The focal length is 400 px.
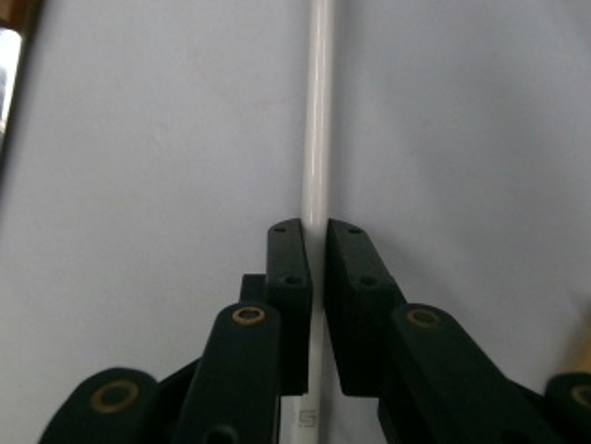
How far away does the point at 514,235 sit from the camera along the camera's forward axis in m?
0.110

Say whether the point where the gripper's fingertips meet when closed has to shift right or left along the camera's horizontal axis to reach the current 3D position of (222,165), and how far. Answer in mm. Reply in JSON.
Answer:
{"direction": "left", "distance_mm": 23}

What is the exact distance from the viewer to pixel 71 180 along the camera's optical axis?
11.1cm

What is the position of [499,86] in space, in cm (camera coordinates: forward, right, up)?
(10.8, 5.3, 3.6)

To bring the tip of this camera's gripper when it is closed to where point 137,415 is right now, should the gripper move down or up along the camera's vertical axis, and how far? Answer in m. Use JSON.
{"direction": "down", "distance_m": 0.018}

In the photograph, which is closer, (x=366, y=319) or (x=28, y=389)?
(x=366, y=319)

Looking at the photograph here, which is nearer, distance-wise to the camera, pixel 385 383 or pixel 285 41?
pixel 385 383

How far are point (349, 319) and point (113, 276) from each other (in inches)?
2.90

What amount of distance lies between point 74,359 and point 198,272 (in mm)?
46

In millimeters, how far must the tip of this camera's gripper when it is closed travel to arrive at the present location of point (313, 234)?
19

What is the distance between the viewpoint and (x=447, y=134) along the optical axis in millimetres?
109

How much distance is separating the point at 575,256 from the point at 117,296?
12.6cm

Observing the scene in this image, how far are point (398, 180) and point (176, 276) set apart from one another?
6.7 centimetres

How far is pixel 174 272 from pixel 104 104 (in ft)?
0.168

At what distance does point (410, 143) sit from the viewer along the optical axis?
0.357ft

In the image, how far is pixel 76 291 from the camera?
0.113m

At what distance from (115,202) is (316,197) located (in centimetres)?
5.7

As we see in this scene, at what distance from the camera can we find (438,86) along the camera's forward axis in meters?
0.108

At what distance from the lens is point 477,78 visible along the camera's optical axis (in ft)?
0.353

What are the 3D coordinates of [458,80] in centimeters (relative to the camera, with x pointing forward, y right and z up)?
(10.8, 4.3, 3.7)

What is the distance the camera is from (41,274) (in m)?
0.112

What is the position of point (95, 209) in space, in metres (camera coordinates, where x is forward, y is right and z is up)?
(0.111, -0.057, 0.003)

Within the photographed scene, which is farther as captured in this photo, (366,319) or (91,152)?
(91,152)

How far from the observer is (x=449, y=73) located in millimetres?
108

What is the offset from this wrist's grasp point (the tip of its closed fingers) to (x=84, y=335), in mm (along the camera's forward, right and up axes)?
(1, -64, -27)
